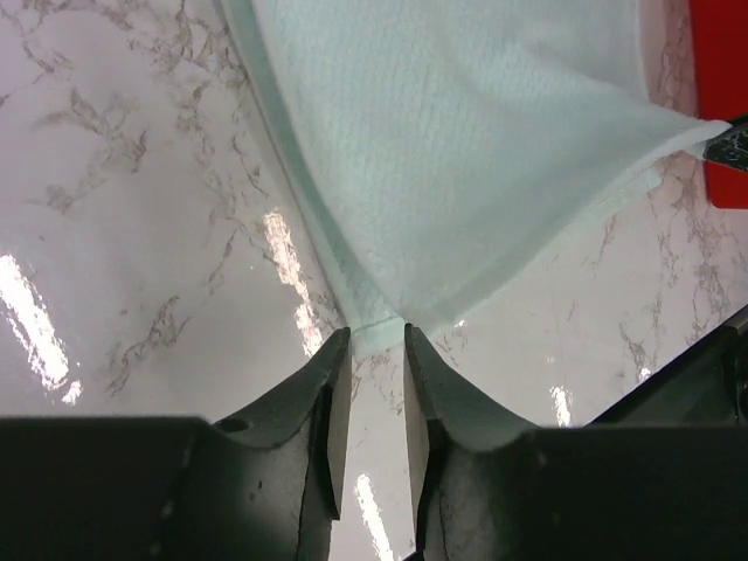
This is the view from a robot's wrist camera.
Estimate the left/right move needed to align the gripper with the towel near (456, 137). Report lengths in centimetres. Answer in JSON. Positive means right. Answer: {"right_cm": 3.6}
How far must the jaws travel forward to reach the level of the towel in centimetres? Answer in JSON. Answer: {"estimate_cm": 10.4}
